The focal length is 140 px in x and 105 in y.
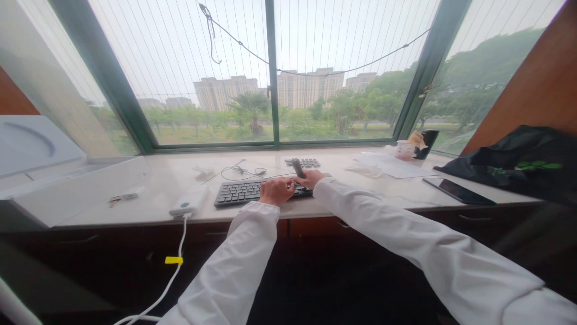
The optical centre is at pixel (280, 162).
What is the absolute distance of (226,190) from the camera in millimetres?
470

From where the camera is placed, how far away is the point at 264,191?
1.338ft

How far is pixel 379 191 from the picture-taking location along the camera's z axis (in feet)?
1.53

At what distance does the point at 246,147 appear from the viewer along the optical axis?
1.12 m

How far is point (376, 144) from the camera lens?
3.676 feet

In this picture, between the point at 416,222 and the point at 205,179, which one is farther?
the point at 205,179

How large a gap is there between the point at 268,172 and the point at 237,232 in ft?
1.27

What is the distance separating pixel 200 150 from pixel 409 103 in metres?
1.58

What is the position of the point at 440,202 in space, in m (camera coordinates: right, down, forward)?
(0.465, 0.156, 0.406)

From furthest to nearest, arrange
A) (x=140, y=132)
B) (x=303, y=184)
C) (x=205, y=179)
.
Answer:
(x=140, y=132) > (x=205, y=179) > (x=303, y=184)

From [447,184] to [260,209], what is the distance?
2.162 feet

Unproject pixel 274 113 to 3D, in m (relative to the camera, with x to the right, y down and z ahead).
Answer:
(-0.041, -0.404, 0.893)

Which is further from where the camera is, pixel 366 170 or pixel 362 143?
pixel 362 143

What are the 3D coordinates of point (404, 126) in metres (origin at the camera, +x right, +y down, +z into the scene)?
(0.911, -0.347, 1.027)

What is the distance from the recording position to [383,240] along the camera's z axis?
0.27m

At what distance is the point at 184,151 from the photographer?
1.09 meters

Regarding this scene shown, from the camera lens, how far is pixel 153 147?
1043 mm

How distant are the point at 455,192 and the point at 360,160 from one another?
365mm

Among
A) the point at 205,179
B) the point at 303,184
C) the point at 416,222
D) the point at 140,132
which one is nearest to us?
the point at 416,222

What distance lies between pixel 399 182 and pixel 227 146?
3.681ft

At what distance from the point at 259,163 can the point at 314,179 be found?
44.9 cm

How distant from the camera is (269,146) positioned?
3.561 ft
